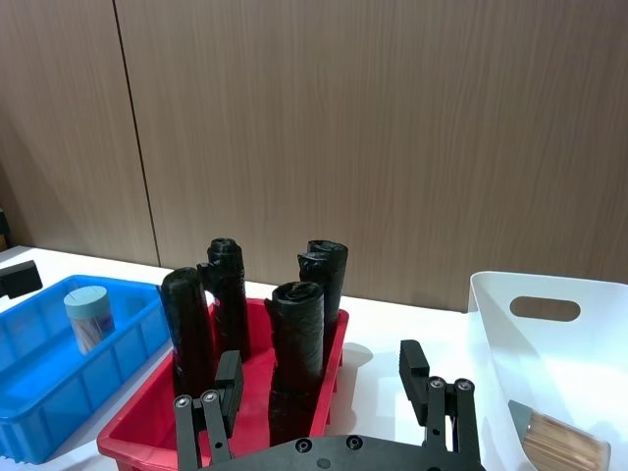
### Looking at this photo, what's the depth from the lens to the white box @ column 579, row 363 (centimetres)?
47.6 cm

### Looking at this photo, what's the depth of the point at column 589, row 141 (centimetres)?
47.7 cm

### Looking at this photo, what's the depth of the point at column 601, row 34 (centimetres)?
43.7 cm

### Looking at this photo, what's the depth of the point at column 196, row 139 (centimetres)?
64.7 cm

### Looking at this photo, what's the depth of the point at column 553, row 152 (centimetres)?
49.3 cm

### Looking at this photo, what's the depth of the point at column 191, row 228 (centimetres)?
71.5 cm

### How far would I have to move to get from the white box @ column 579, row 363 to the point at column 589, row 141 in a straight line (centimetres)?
27.7 cm

